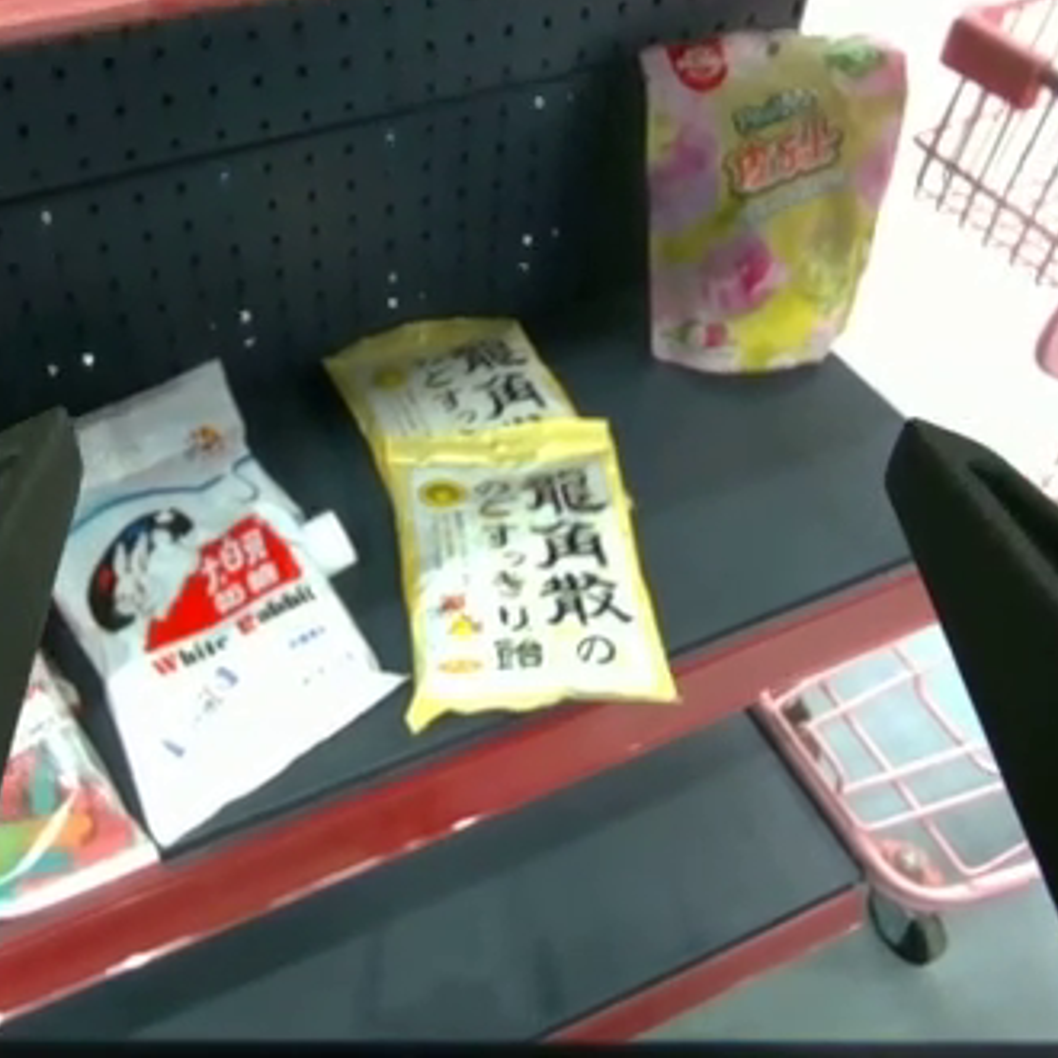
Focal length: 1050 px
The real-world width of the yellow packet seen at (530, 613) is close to 12.1 centimetres.
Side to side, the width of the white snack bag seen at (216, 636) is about 12.1 centimetres.
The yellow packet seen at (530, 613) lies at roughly 52.9 centimetres from the camera.
